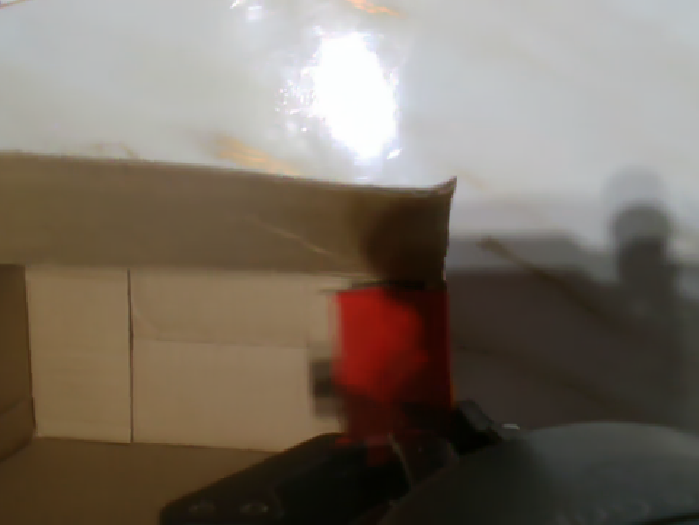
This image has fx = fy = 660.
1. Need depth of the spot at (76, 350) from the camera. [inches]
It's 14.1 in away.
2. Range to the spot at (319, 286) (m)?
It's 0.347 m away.
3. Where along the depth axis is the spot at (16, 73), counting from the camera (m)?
Close to 0.344 m.
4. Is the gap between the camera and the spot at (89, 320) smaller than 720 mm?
yes
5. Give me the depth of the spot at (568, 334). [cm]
Its depth is about 35.5 cm.
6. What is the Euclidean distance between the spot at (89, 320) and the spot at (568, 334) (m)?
0.258 m or so.
